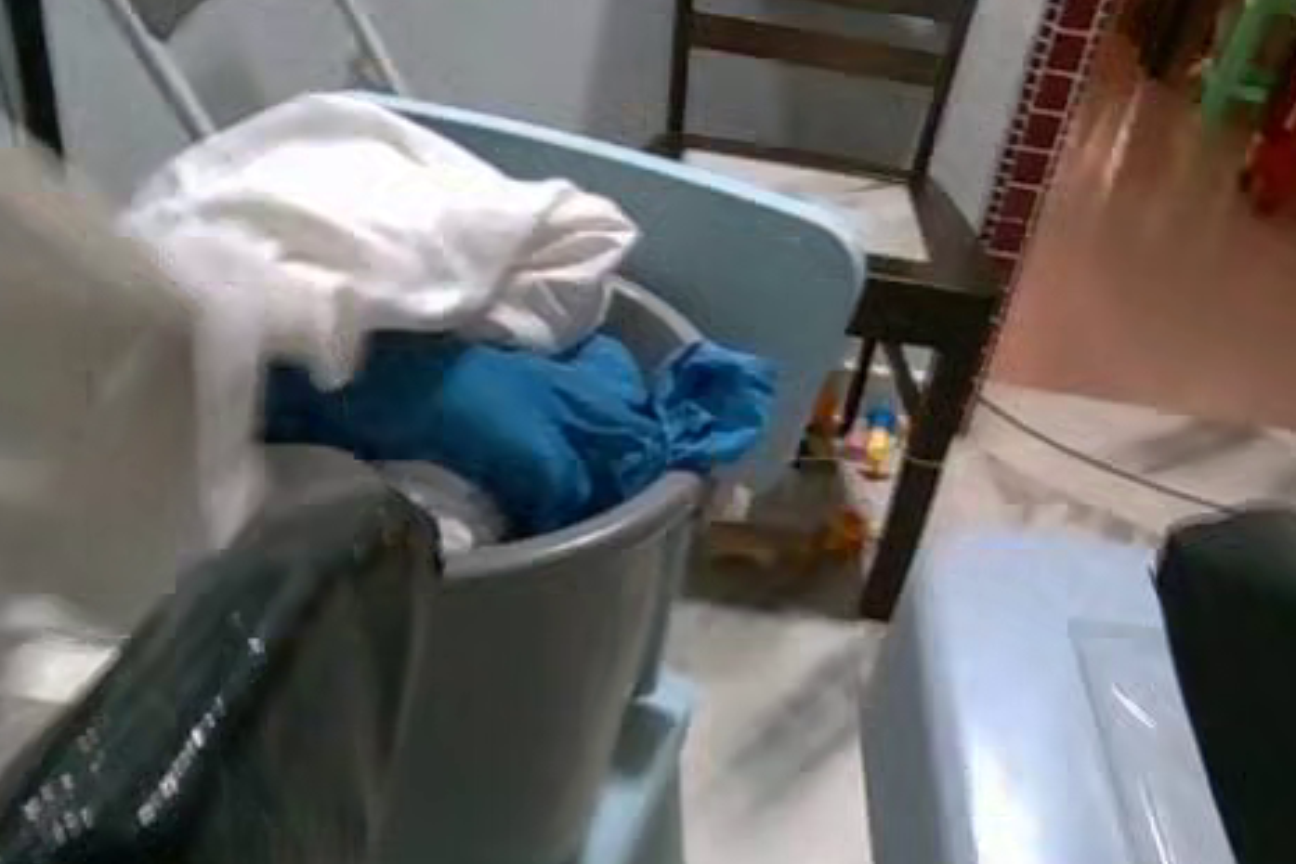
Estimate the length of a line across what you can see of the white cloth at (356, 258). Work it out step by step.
Actual span ≈ 17.4 cm
Opposite edges: (156, 175), (567, 346)
Apparent span = sqrt((567 - 156)^2 + (346 - 175)^2) = 445 px
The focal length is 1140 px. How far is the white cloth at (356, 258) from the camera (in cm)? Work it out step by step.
Distance = focal length * actual span / apparent span = 1140 * 17.4 / 445 = 44.6 cm
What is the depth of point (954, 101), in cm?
142.1
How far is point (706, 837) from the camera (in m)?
1.036
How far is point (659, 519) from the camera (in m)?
0.463
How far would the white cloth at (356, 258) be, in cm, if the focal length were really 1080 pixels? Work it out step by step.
Distance = focal length * actual span / apparent span = 1080 * 17.4 / 445 = 42.2 cm
